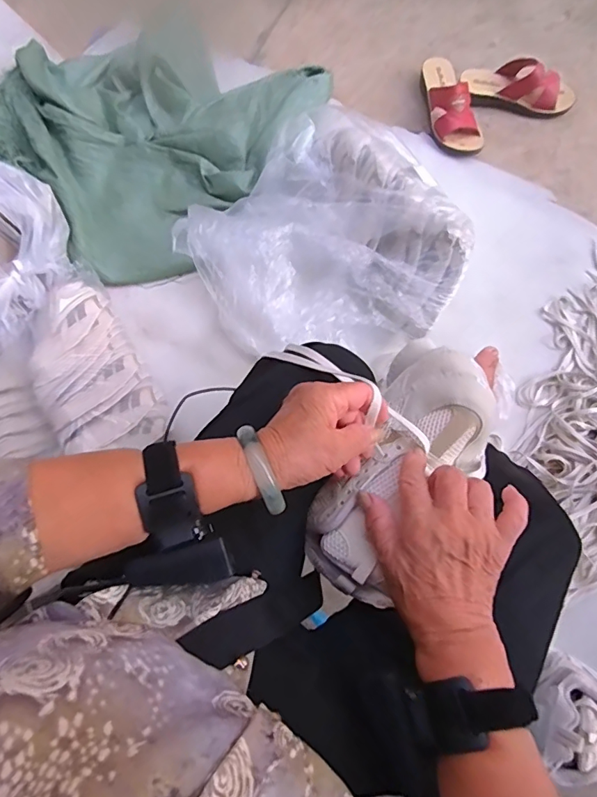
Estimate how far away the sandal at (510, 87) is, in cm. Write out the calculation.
Opposite edges: (461, 74), (574, 100)
Physical size ~ 24.0 cm
Size in pixels = sqrt((574 - 461)**2 + (100 - 74)**2) = 116 px
Focal length ~ 470 px
Depth = focal length * physical size / size in pixels = 470 * 24.0 / 116 = 97.2 cm
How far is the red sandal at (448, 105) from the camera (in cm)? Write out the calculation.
Opposite edges: (434, 57), (462, 153)
Physical size ~ 20.6 cm
Size in pixels = sqrt((462 - 434)**2 + (153 - 57)**2) = 100 px
Depth = focal length * physical size / size in pixels = 470 * 20.6 / 100 = 96.8 cm
